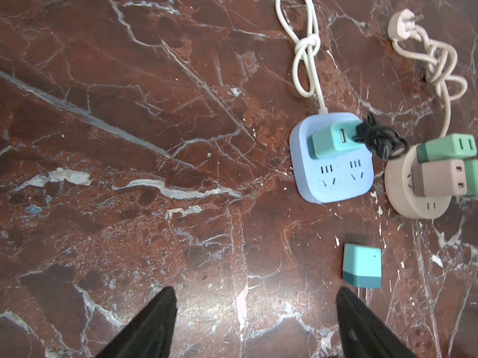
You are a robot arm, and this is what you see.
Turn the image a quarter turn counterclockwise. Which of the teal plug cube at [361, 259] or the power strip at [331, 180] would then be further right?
the teal plug cube
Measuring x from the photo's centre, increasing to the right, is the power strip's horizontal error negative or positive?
positive
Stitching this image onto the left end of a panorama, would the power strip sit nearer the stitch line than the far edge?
yes
